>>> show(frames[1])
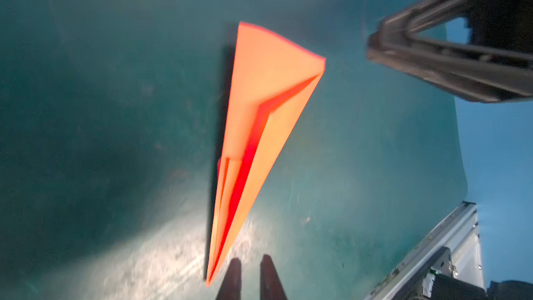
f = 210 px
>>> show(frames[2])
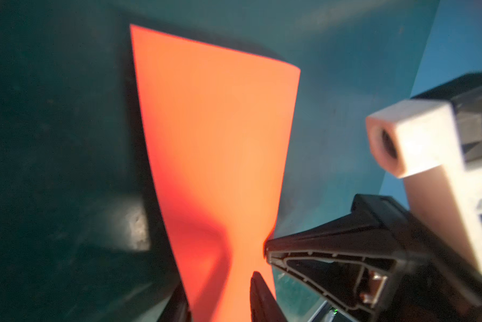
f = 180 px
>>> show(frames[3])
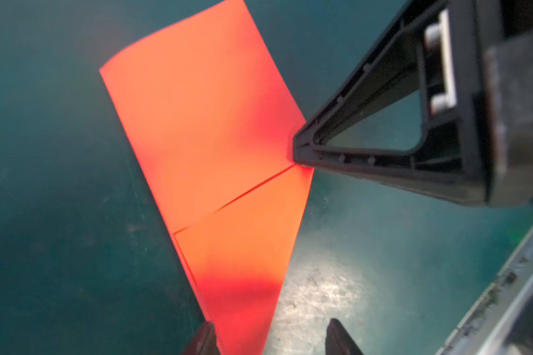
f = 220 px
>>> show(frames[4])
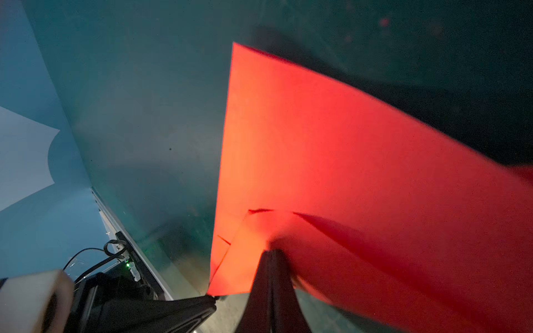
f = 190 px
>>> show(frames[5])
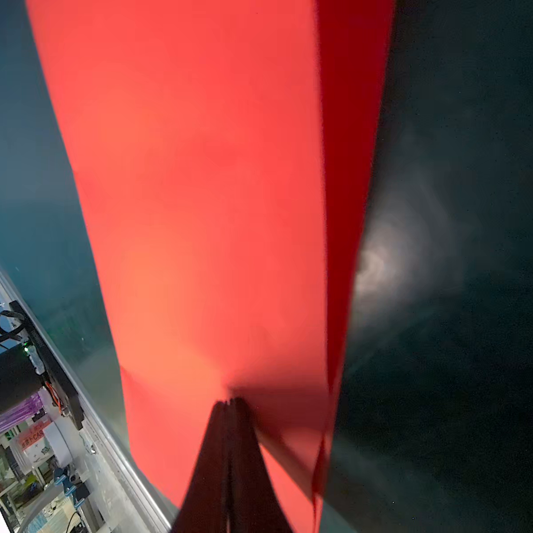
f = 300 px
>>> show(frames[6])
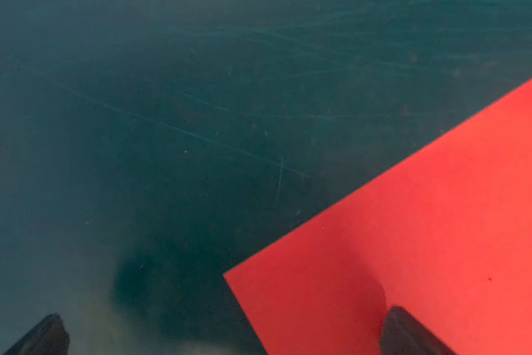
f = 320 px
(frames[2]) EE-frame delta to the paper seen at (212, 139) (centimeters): 0 to the left, 6 up, 2 forward
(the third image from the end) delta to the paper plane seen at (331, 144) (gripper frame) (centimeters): 2 to the right, 6 up, 1 back
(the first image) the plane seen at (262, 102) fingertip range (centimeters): 11
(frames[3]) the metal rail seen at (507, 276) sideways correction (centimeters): 20 to the right
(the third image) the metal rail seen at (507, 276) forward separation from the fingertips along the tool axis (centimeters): 7
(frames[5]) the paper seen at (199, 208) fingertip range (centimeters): 6
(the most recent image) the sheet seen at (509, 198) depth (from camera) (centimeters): 9
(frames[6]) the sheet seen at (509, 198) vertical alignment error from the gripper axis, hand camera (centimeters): 3 up
